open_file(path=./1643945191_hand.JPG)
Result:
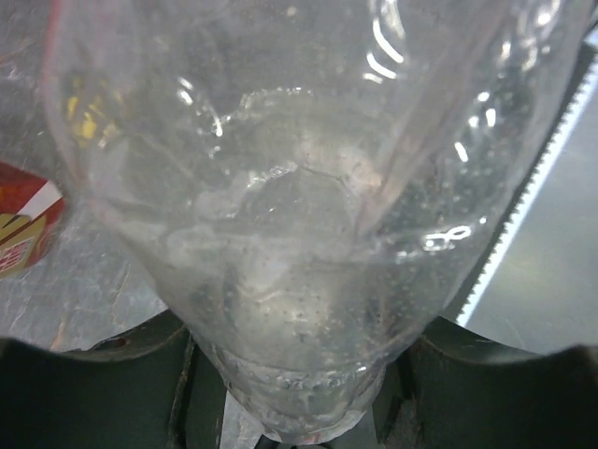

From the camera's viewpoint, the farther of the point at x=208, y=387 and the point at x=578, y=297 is the point at x=578, y=297.
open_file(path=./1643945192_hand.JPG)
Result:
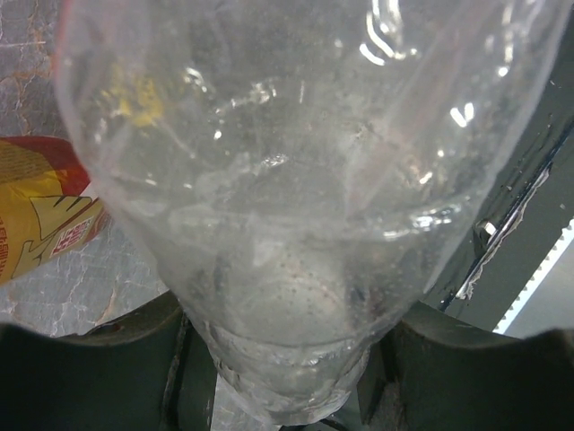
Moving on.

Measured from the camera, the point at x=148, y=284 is 27 centimetres away.
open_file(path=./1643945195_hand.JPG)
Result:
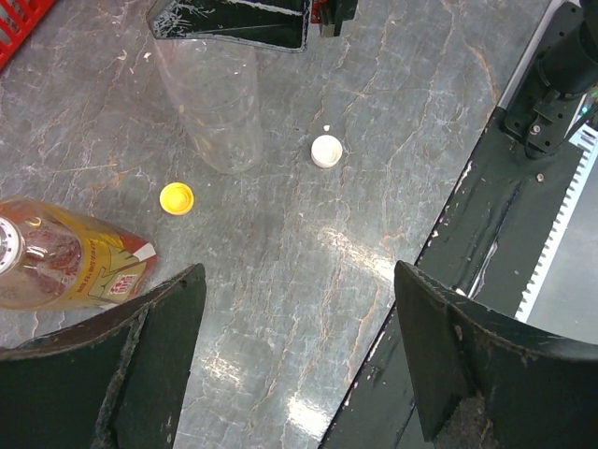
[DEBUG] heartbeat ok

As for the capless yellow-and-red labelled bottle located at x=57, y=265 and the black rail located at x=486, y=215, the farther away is the black rail.
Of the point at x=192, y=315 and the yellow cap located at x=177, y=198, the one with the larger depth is the yellow cap located at x=177, y=198.
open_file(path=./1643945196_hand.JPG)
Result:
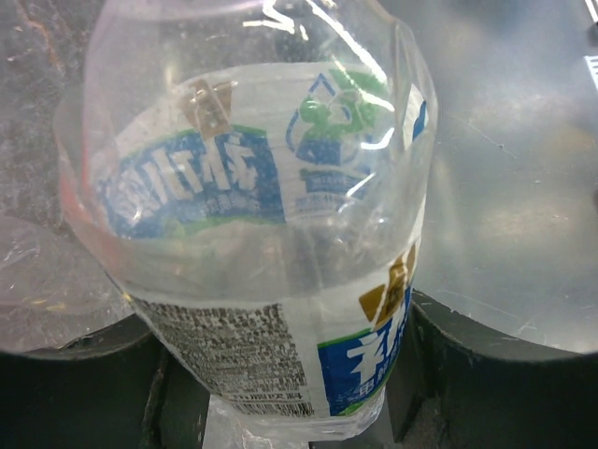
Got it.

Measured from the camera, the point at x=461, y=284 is 43 centimetres away.
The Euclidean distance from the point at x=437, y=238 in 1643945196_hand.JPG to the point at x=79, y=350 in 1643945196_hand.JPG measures 42 centimetres.
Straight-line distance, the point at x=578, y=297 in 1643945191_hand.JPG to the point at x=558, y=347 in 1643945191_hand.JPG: 6 centimetres.
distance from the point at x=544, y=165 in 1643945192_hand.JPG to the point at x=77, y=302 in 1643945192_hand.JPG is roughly 40 centimetres
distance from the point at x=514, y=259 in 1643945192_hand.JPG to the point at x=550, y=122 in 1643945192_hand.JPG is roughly 12 centimetres
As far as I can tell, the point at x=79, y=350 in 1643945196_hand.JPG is 7 centimetres from the camera.
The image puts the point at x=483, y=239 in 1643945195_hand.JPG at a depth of 38 centimetres.
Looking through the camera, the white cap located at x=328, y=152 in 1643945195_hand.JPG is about 37 centimetres away.
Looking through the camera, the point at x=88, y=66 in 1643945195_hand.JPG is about 37 centimetres away.
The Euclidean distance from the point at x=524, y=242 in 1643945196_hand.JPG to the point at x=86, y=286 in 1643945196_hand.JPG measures 51 centimetres.
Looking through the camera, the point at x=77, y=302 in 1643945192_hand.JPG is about 27 centimetres away.
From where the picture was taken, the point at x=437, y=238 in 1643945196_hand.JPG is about 44 centimetres away.
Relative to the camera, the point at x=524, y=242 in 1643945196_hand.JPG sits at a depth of 45 centimetres.
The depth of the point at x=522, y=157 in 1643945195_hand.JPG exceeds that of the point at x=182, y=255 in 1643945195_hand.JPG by 6 centimetres.
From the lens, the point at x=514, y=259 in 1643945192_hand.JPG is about 31 centimetres away.
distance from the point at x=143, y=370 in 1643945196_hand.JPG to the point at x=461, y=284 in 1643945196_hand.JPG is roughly 42 centimetres
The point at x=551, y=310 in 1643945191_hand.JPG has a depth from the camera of 37 centimetres.
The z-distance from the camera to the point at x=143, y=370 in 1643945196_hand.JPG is 7 centimetres.
